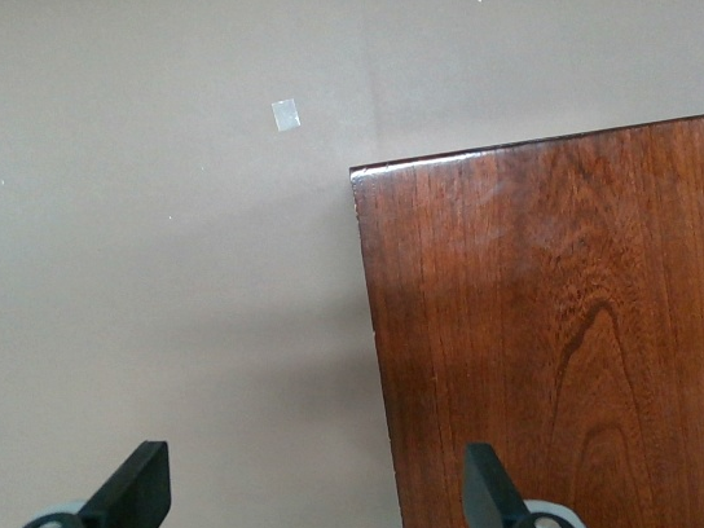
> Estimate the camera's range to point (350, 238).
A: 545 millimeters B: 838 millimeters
A
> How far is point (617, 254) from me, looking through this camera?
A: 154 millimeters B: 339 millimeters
B
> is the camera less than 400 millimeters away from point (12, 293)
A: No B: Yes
A
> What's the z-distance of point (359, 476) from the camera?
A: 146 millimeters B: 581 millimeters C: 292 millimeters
B
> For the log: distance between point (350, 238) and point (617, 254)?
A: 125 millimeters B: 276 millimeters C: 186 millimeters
B
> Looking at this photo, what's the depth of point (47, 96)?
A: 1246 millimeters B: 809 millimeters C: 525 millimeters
C
